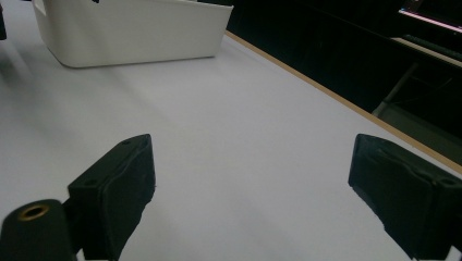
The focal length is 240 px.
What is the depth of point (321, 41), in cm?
148.1
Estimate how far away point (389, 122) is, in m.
1.56
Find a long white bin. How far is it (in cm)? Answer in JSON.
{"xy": [114, 32], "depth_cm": 29.2}
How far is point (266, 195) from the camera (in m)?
0.22
